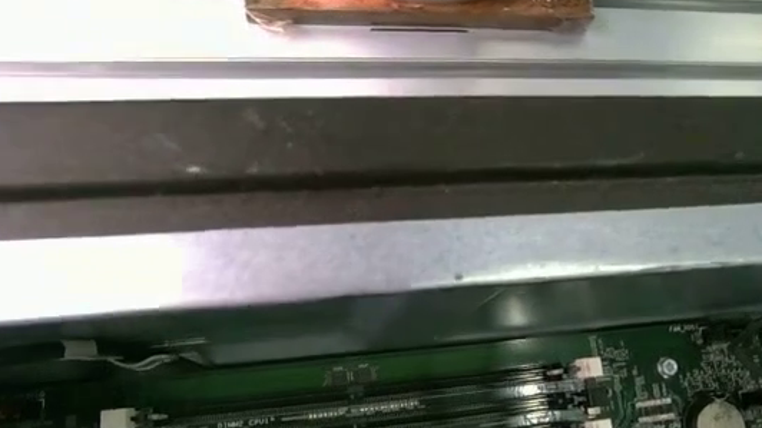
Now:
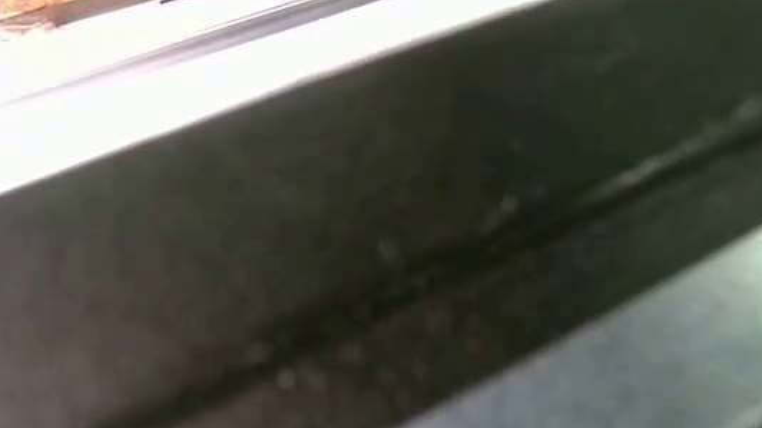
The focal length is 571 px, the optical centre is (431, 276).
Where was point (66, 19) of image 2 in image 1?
[302, 21]
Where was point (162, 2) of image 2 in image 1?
[372, 29]
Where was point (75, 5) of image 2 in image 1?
[312, 13]
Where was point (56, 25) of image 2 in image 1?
[294, 22]
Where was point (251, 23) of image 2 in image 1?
[431, 65]
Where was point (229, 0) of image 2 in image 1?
[421, 43]
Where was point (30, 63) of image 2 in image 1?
[264, 44]
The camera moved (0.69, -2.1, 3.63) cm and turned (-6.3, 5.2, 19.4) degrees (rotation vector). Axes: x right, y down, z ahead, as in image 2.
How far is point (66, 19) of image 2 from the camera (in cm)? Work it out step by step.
In image 1: (302, 21)
Lens distortion: small
Without the rotation = (302, 21) rotated by (6.3, -5.2, -19.4) degrees = (142, 6)
Shift in x = 142 - 66 = 76 px
Pixels from centre = 142 - 431 = -289 px
Depth = (focal length * move right - pixels from centre * move ahead) / shift = (571 * 0.69 - (-289) * 3.63) / 76 = (393.99 - (-1049.07)) / 76 = 1443.06 / 76 = 19.0 cm
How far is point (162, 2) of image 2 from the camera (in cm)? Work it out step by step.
In image 1: (372, 29)
Lens distortion: small
Without the rotation = (372, 29) rotated by (6.3, -5.2, -19.4) degrees = (219, -8)
Shift in x = 219 - 162 = 57 px
Pixels from centre = 219 - 431 = -212 px
Depth = (focal length * move right - pixels from centre * move ahead) / shift = (571 * 0.69 - (-212) * 3.63) / 57 = (393.99 - (-769.56)) / 57 = 1163.55 / 57 = 20.4 cm
